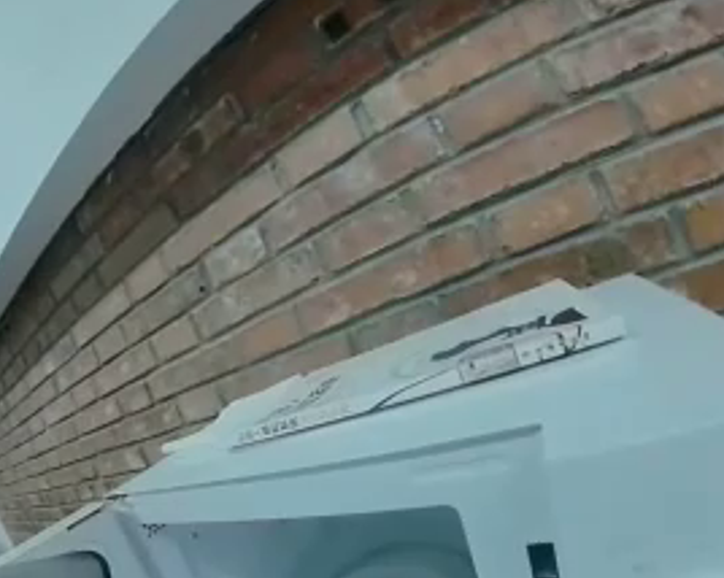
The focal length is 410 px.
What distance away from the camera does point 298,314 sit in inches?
20.71

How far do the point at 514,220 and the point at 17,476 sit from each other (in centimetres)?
169.9

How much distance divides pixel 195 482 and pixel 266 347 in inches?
12.79

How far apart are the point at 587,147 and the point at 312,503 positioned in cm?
40.0

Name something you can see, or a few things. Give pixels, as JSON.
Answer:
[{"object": "microwave", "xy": [701, 509]}]

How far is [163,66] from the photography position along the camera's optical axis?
445 mm

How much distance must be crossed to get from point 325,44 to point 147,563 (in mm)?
576

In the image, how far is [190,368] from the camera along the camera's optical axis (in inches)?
24.00

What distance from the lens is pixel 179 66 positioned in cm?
46.4

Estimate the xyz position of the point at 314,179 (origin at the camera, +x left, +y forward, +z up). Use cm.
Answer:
(5.3, 49.6, 13.1)

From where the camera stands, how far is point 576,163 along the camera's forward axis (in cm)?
39.9

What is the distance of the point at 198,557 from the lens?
0.320m

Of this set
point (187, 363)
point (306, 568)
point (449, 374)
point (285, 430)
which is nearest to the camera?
point (449, 374)

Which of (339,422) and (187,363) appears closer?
(339,422)

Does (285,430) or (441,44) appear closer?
(285,430)

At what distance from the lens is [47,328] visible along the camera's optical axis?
0.768 m

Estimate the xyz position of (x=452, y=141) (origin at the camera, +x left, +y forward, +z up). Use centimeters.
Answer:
(-9.4, 43.8, 15.1)

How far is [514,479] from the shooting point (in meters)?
0.152
